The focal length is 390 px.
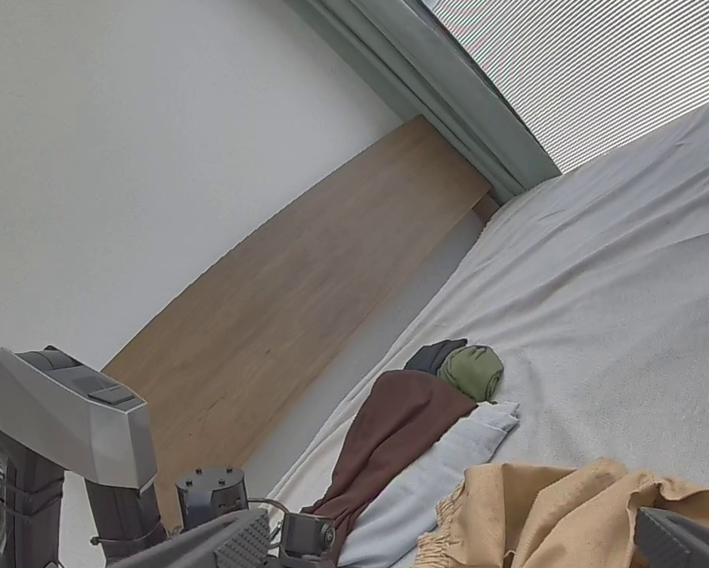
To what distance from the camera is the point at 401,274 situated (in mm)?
1182

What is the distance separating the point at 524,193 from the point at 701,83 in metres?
0.690

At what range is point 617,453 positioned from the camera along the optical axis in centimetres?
27.5

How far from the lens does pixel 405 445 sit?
514 mm

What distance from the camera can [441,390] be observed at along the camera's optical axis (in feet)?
1.803

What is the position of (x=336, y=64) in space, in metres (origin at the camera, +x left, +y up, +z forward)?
(0.097, 0.840, 1.439)

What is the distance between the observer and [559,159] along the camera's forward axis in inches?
48.55

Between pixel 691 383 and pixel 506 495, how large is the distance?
0.199m

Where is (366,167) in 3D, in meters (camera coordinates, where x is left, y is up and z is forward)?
(-0.032, 0.376, 1.264)

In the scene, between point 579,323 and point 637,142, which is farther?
point 637,142

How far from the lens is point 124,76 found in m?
1.101

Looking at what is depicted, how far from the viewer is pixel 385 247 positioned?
119.2cm

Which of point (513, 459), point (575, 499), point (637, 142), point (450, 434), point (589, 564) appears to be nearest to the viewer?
point (589, 564)

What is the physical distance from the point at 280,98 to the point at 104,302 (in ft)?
2.742

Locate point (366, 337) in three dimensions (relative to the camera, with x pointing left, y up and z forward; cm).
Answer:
(-3.3, -15.1, 111.2)

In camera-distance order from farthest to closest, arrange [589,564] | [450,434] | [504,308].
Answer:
[504,308]
[450,434]
[589,564]

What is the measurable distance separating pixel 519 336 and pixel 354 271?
62.5 cm

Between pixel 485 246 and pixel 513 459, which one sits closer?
pixel 513 459

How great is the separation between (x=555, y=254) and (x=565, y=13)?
2.687 feet

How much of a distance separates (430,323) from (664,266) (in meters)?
0.600

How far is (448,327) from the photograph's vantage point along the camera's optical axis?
0.831m

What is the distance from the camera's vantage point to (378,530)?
0.435 m
